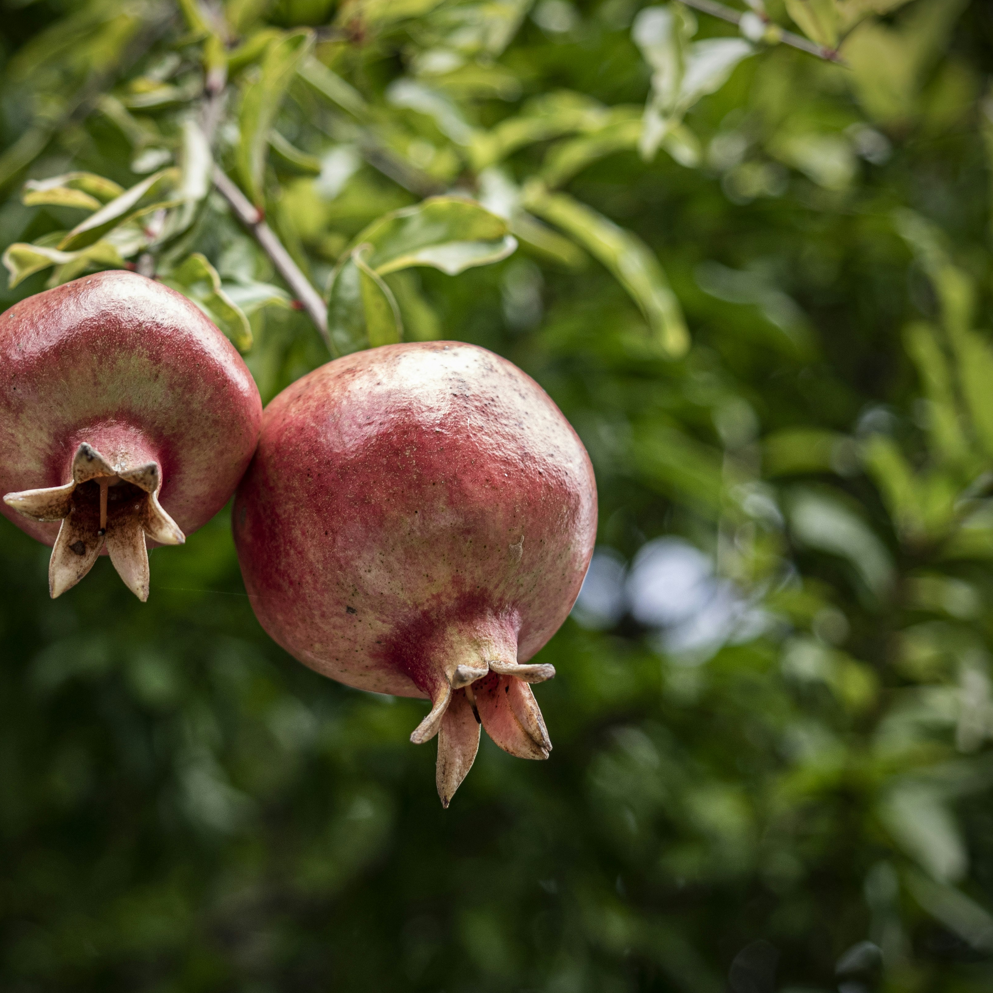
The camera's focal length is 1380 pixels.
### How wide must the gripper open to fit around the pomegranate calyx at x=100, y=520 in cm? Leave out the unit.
3.7

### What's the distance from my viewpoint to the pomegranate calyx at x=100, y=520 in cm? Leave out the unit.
28.0

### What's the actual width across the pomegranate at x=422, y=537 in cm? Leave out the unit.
8.6

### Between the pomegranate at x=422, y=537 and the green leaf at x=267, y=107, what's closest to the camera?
pomegranate

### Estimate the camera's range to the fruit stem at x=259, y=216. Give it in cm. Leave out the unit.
37.0

